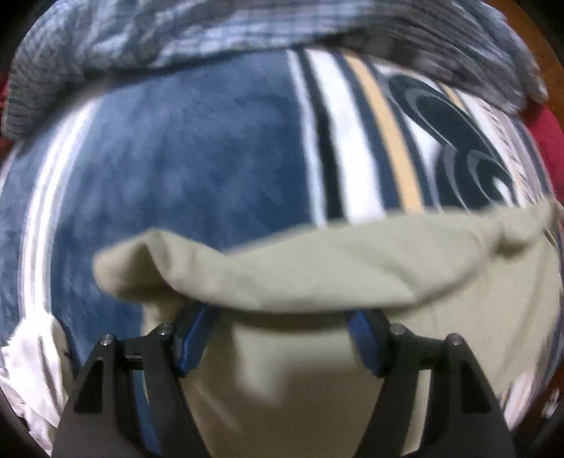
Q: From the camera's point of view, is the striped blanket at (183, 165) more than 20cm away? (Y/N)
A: N
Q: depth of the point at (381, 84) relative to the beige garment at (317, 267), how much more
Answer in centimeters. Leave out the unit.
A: 6.2
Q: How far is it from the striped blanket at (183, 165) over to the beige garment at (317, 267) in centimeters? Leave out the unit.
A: 10.5
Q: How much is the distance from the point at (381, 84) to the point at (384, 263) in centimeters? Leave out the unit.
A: 18.5
